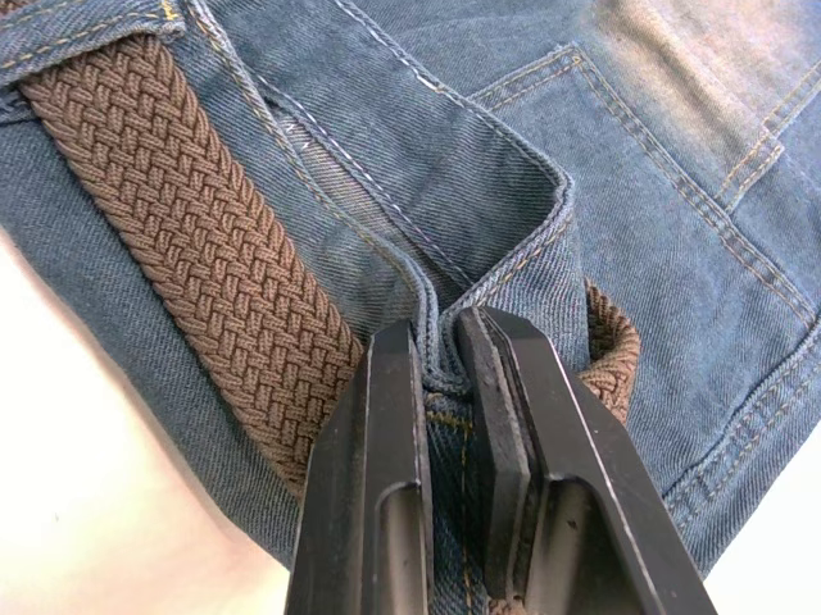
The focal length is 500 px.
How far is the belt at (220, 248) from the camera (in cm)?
9.6
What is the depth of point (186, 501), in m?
0.107
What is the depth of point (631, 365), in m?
0.098
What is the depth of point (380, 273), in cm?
10.3
